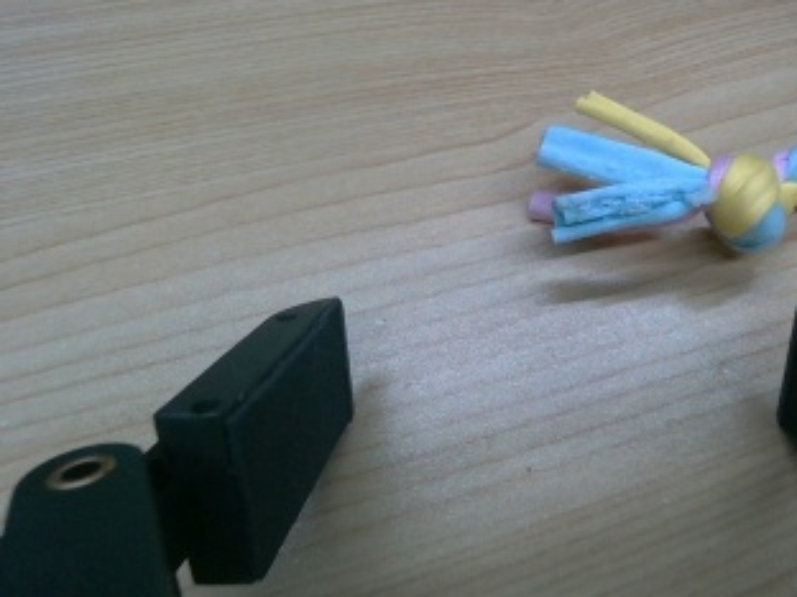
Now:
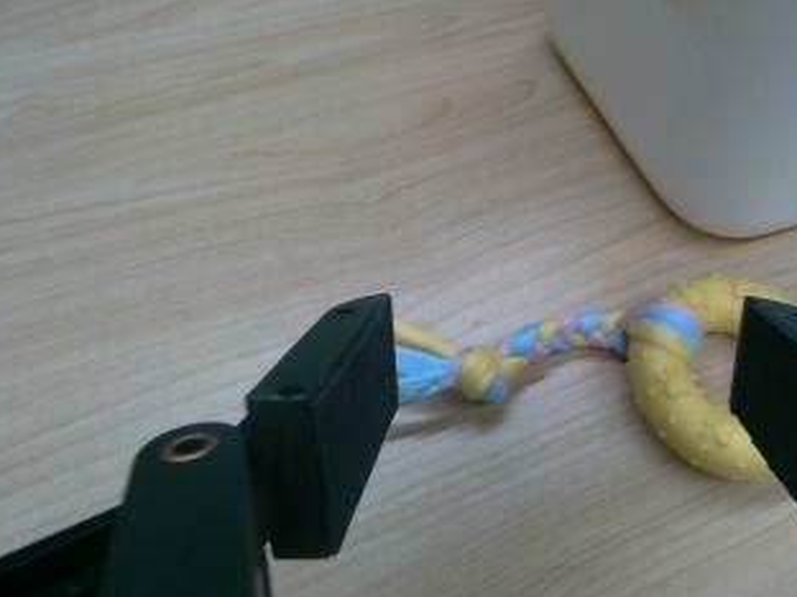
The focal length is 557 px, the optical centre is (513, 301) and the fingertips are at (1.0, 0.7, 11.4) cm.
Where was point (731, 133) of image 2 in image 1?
out of view
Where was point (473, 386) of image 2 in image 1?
[740, 213]
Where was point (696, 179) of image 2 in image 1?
out of view
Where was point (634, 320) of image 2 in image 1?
out of view
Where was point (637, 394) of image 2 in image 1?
out of view
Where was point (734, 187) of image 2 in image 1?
out of view
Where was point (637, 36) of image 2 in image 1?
out of view
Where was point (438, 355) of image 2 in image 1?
[681, 159]
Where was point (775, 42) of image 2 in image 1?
out of view
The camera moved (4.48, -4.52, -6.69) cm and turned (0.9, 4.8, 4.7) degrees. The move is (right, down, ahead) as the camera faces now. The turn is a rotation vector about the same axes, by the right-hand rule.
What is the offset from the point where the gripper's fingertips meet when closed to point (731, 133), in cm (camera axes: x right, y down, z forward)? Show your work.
In image 1: out of view, so can't triangulate
Depth ≈ 17.9 cm
Right of the camera = (x - centre x) · depth / focal length = (731 - 513) · 17.9 / 557 = 7.0 cm
Down from the camera = (y - centre y) · depth / focal length = (133 - 301) · 17.9 / 557 = -5.4 cm
From the fingertips = (right, down, depth) - fingertips = (7.0, -5.4, 17.9) - (1.0, 0.7, 11.4) = (6.0, -6.1, 6.5) cm
Is that point where the fingertips would close? no
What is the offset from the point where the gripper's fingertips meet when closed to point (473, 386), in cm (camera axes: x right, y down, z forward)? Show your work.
In image 1: (740, 213)
Lens distortion: small
Corrected for the turn = (740, 213) rotated by (-0.9, -4.8, -4.7) degrees = (680, 209)
Disparity in x = 680 - 473 = 207 px
Pixels from centre = 680 - 513 = 167 px
Depth = (focal length · move right - pixels from centre · move ahead) / disparity = (557 · 4.48 - 167 · (-6.69)) / 207 = (2495.36 - (-1117.23)) / 207 = 3612.59 / 207 = 17.5 cm
Right of the camera = (x - centre x) · depth / focal length = (473 - 513) · 17.5 / 557 = -1.3 cm
Down from the camera = (y - centre y) · depth / focal length = (386 - 301) · 17.5 / 557 = 2.7 cm
From the fingertips = (right, down, depth) - fingertips = (-1.3, 2.7, 17.5) - (1.0, 0.7, 11.4) = (-2.3, 2.0, 6.1) cm
Is that point where the fingertips would close? no
